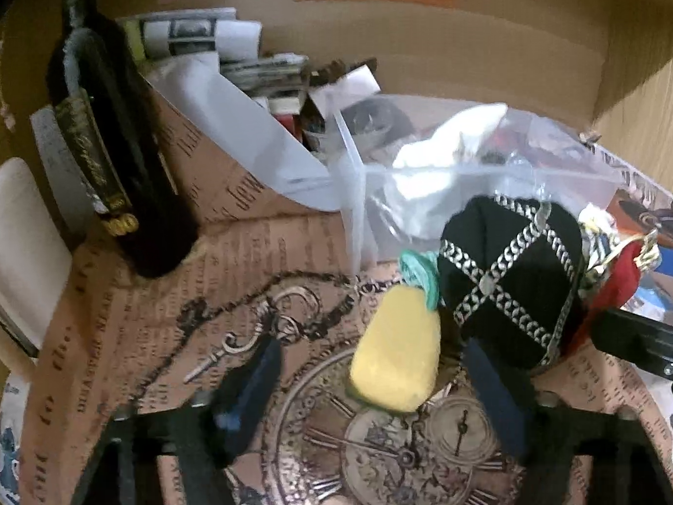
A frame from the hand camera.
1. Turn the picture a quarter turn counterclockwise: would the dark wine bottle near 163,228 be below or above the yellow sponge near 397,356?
Below.
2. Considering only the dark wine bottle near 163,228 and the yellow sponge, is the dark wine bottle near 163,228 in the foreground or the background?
The background.
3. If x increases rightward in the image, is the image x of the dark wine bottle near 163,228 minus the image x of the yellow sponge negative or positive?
Negative.
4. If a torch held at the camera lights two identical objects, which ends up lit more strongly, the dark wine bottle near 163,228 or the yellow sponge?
The yellow sponge.
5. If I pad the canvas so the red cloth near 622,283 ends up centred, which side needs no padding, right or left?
Left.
